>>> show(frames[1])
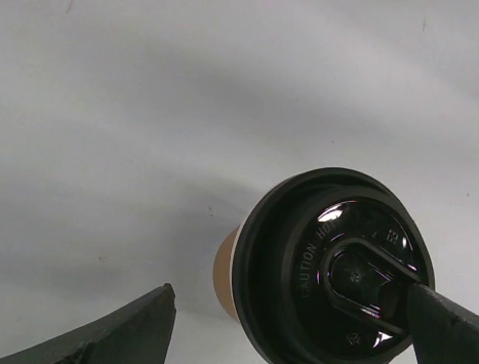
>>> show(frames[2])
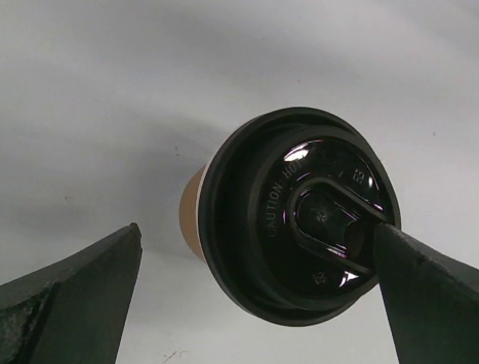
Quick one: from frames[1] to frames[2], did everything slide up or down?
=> Up
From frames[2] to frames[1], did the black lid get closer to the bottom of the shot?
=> Yes
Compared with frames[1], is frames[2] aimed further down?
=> Yes
